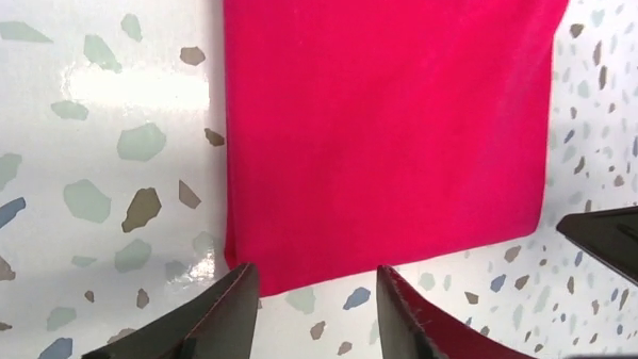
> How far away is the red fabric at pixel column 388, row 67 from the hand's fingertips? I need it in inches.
5.1 in away.
